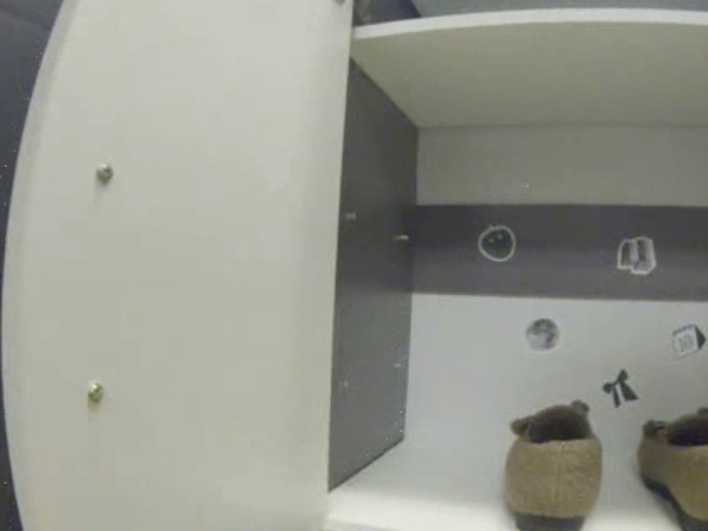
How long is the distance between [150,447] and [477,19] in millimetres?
507

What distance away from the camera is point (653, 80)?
0.531 metres

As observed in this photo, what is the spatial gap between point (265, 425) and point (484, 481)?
346 millimetres

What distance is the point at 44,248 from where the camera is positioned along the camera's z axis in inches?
8.51

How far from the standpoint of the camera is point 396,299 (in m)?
0.706

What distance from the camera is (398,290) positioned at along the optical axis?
2.344 ft

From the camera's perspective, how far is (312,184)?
45.0 centimetres

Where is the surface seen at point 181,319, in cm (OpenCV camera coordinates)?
(-10.2, 3.6, 30.5)

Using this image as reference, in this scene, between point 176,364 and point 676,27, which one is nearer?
point 176,364

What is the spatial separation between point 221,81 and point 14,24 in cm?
133.1

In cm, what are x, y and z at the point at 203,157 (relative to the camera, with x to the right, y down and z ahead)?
(-9.4, -7.7, 32.0)

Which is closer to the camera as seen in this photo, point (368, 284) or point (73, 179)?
point (73, 179)

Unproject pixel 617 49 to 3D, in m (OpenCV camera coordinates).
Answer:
(0.279, -0.262, 0.481)

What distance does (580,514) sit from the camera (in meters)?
0.418

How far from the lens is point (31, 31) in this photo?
3.934 ft

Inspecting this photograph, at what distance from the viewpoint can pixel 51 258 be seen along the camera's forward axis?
220 millimetres

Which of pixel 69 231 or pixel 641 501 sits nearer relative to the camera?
pixel 69 231

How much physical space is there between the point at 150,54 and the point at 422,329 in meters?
0.596

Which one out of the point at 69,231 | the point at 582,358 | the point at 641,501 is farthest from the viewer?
the point at 582,358

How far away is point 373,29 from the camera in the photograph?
0.521 m

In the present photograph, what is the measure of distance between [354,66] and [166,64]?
0.332m

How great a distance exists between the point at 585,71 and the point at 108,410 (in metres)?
0.598

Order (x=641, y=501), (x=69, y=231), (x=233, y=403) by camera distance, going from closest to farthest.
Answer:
1. (x=69, y=231)
2. (x=233, y=403)
3. (x=641, y=501)
